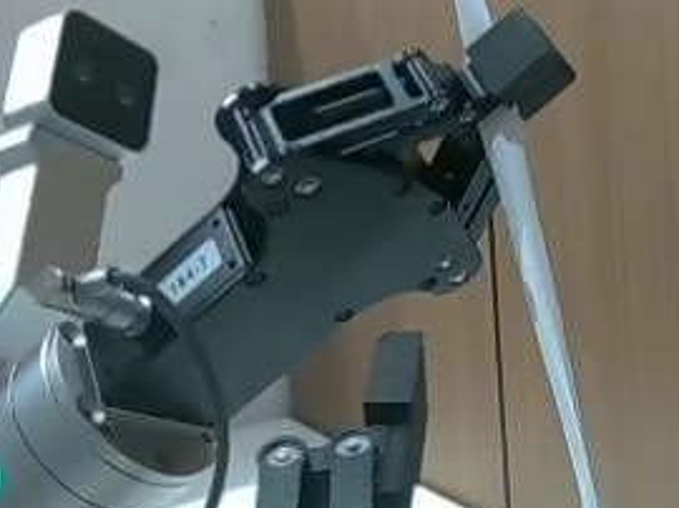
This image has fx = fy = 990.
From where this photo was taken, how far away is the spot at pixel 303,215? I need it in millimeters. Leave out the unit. 239
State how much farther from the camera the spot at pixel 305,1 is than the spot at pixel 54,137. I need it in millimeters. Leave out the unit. 540
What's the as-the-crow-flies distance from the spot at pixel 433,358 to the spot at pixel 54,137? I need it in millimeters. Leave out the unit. 475
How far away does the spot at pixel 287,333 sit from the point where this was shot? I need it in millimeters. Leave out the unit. 263
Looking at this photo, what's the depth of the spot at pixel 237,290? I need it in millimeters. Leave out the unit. 249
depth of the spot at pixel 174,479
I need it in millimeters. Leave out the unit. 271
